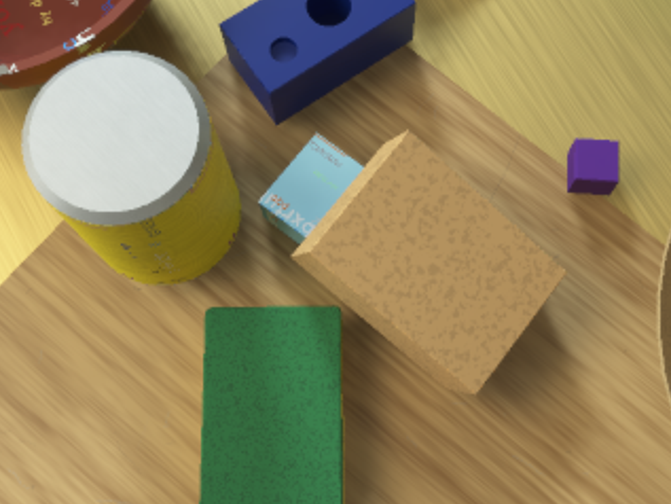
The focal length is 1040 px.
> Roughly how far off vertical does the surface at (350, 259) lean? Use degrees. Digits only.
71
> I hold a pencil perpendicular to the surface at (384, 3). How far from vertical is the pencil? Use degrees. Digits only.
0
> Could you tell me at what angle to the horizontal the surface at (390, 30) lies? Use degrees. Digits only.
89
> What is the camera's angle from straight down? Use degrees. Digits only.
15
